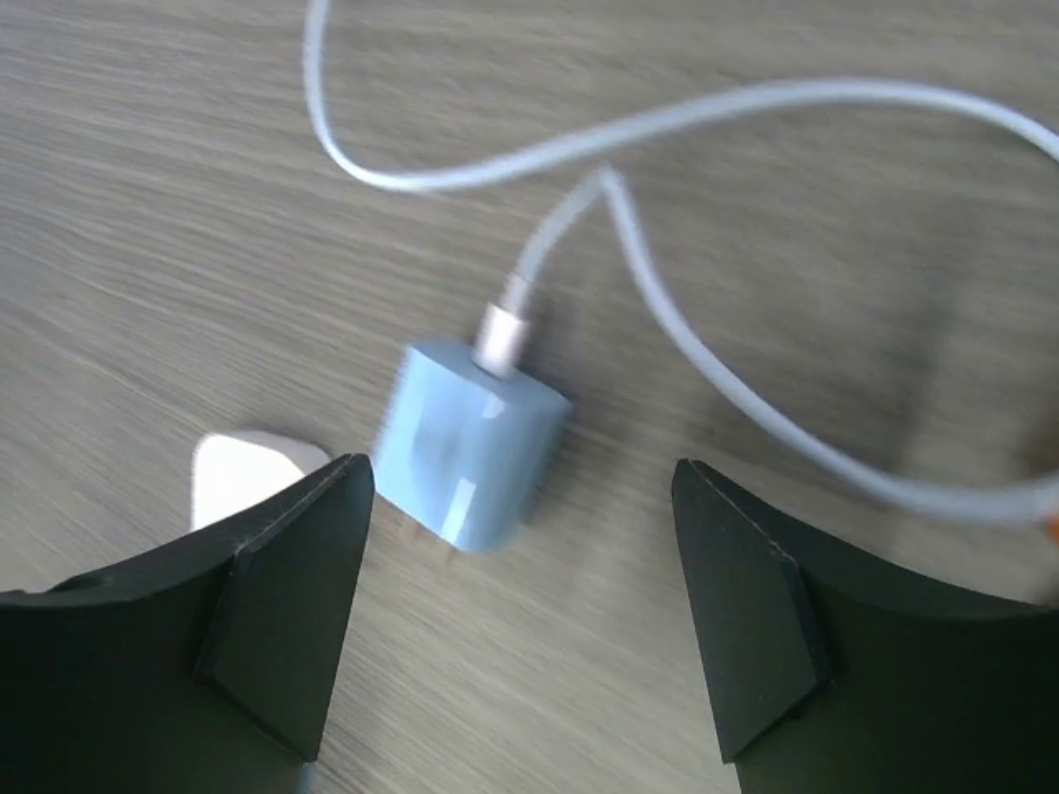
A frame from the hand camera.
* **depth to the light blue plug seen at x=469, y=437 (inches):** 6.3
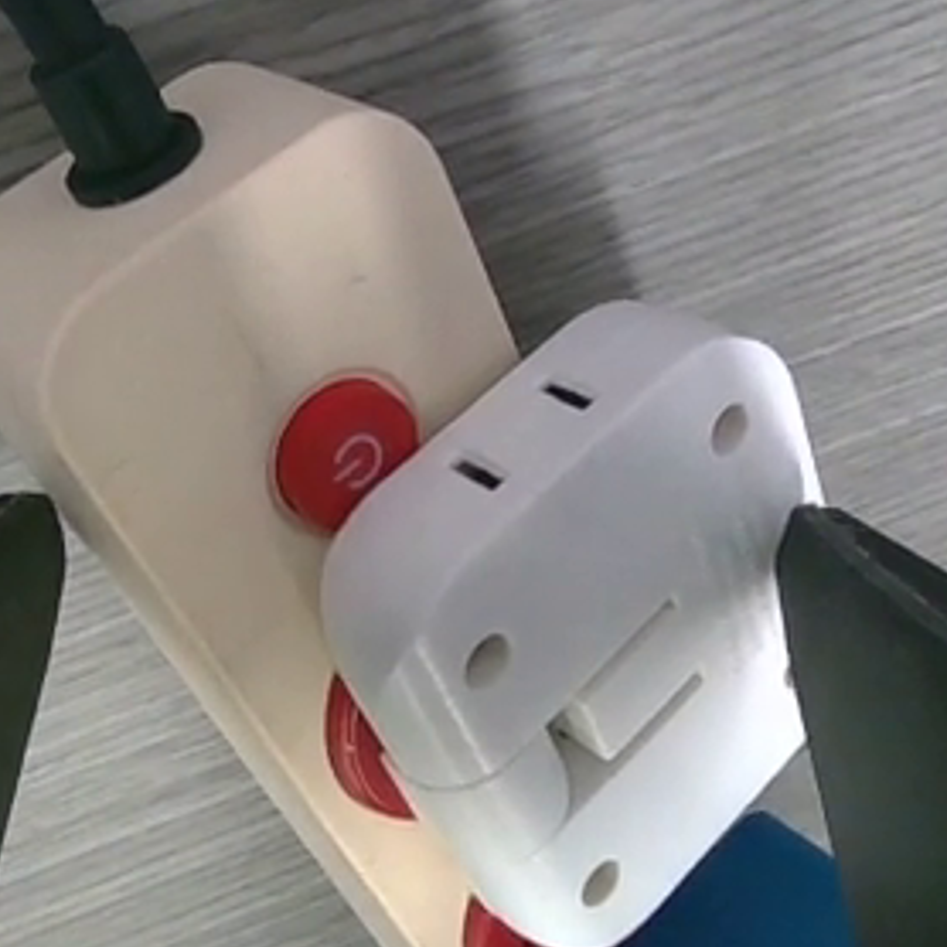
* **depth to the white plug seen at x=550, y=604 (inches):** 5.0
